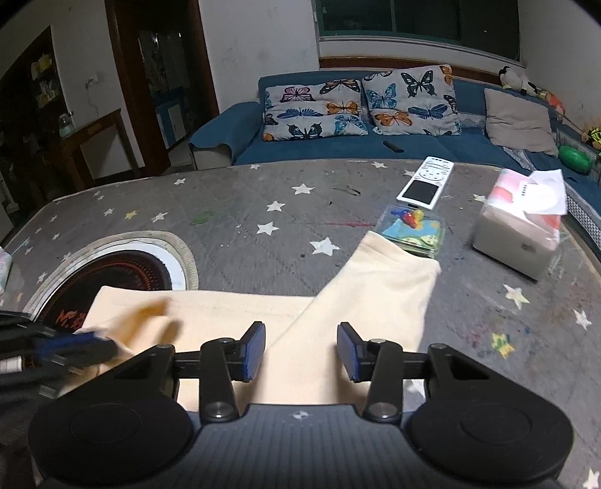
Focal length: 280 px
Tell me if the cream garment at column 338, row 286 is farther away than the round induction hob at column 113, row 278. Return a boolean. false
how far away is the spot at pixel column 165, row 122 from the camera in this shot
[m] 2.652m
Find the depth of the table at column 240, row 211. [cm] 34.5cm
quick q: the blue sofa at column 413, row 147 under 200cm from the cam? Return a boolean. true
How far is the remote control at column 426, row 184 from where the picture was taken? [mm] 324mm
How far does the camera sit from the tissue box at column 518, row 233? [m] 0.198m
